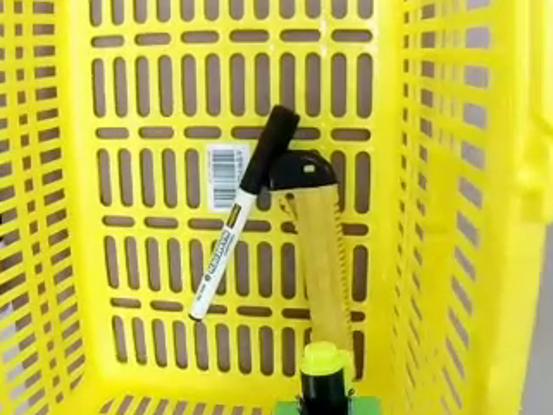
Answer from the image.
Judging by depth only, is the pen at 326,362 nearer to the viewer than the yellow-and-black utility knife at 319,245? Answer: yes
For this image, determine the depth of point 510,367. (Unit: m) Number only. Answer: 0.168
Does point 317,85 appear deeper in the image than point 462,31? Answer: yes
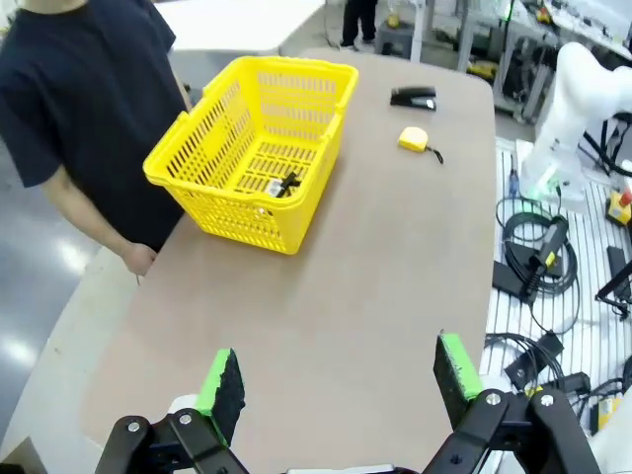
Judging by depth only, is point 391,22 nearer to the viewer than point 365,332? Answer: no
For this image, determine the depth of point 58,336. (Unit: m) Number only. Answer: 1.458
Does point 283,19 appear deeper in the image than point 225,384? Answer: yes
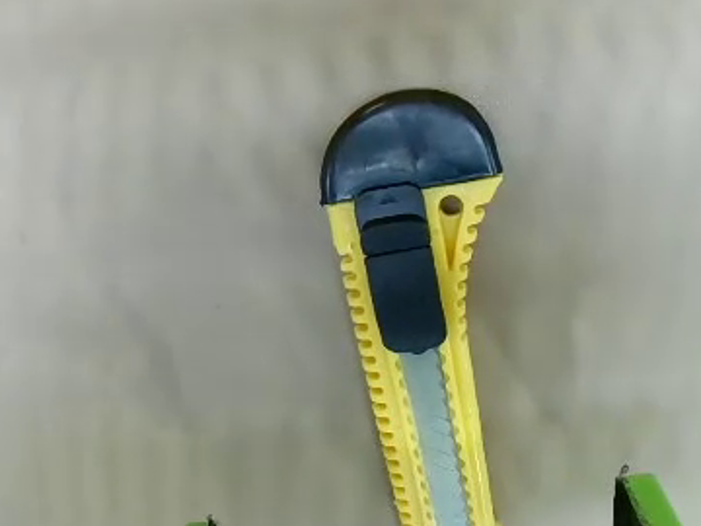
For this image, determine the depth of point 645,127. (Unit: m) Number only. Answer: 0.141
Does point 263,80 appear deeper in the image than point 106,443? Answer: no
